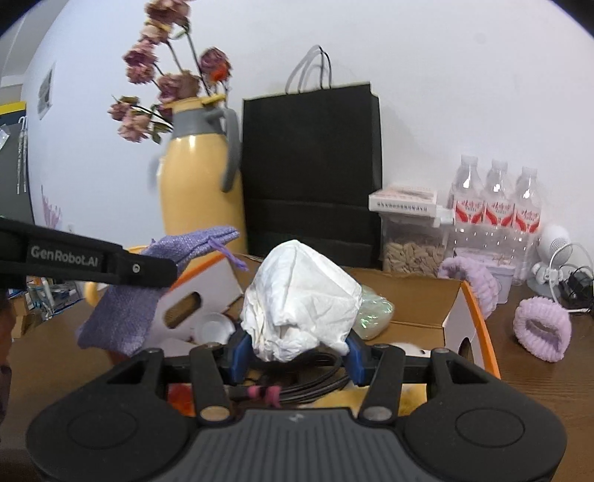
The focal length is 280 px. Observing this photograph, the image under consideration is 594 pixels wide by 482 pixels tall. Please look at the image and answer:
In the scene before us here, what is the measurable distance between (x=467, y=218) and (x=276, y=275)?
421 millimetres

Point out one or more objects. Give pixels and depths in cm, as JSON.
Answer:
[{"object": "crumpled white plastic bag", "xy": [302, 293], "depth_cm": 12.3}]

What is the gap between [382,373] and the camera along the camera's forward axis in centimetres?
7.6

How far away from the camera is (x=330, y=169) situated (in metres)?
0.424

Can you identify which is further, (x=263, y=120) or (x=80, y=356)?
(x=263, y=120)

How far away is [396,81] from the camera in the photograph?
0.408m

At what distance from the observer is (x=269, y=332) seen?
0.119 m

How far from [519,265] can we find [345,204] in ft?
1.165

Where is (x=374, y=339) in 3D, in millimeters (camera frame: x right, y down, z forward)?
(89, 83, 304)

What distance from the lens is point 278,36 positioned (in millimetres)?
448

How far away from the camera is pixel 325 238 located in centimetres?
47.0

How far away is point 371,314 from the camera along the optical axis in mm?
277

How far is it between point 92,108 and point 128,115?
728 mm

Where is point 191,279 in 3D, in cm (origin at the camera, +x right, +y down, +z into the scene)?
(-13.1, 1.4, 32.3)

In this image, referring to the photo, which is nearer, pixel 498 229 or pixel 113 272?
pixel 113 272

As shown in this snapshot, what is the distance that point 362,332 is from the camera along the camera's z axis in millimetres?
282

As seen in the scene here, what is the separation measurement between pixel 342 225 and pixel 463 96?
1.136 ft

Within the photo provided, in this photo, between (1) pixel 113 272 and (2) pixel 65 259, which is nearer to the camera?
(2) pixel 65 259
